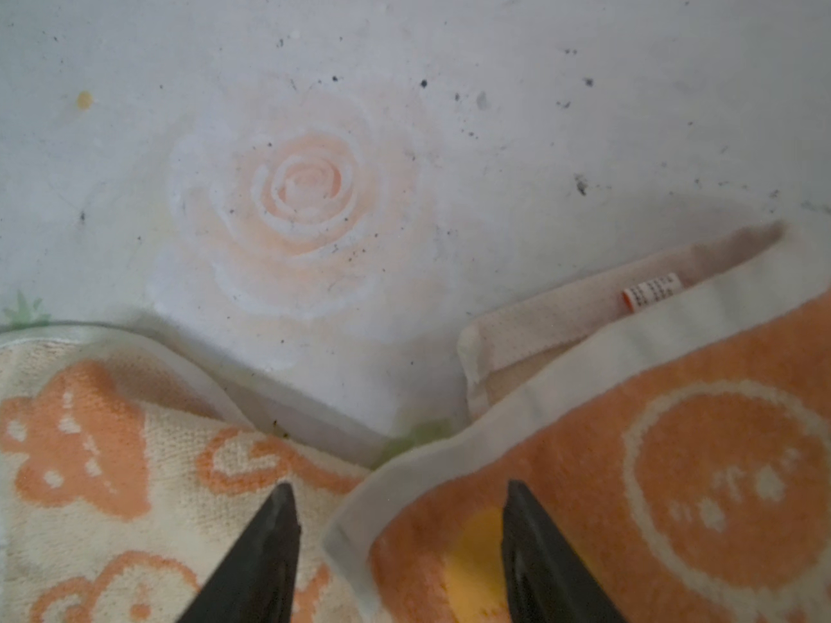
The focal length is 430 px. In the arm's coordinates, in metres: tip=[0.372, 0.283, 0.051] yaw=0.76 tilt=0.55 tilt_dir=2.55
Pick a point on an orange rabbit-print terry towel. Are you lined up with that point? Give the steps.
Orange rabbit-print terry towel: pixel (713, 431)
Spot straight below the gripper: (403, 475)
Offset right in the picture: about 0.076 m
Offset up in the picture: about 0.012 m
Picture right, in the arm's axes = (cos(yaw), sin(yaw)) = (cos(0.76), sin(0.76)) = (0.725, 0.689)
Picture up, in the arm's axes = (-sin(yaw), cos(yaw)) = (-0.689, 0.725)
Move = offset right * picture right + offset up * picture up = 0.076 * (0.725, 0.689) + 0.012 * (-0.689, 0.725) = (0.047, 0.061) m
New position = tip + move = (0.372, 0.283) + (0.047, 0.061) = (0.419, 0.344) m
Length of the move = sqrt(0.047^2 + 0.061^2) = 0.077 m
Lined up (within 0.02 m)? 0.077 >= 0.02, so no
